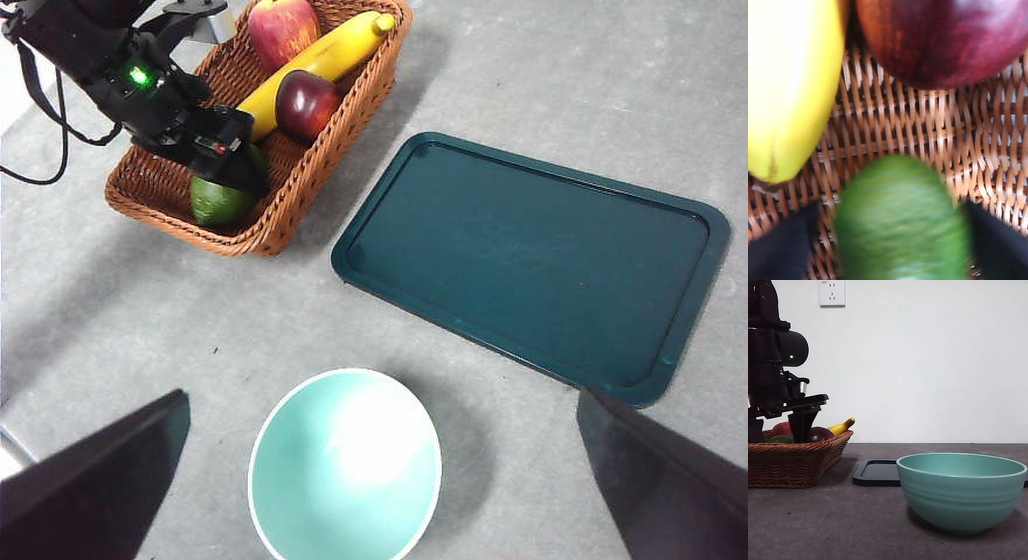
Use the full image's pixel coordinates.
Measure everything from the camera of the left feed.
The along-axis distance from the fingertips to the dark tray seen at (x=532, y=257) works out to 28 cm.
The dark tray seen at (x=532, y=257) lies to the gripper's right.
